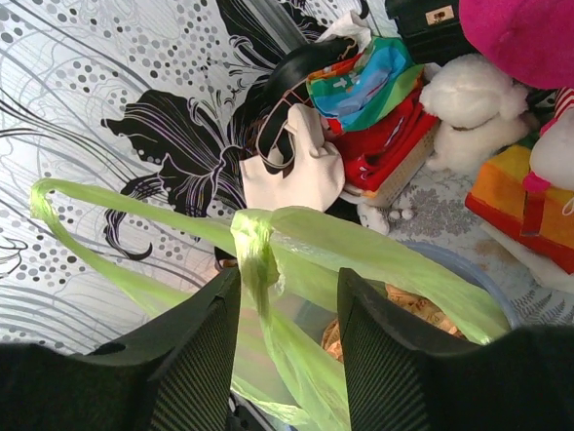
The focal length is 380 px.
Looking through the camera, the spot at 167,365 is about 6.3 centimetres away.
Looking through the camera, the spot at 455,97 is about 56.2 centimetres away.
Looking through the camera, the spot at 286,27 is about 86.7 centimetres away.
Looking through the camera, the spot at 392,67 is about 72.2 centimetres away.
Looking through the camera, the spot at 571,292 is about 50.1 centimetres away.
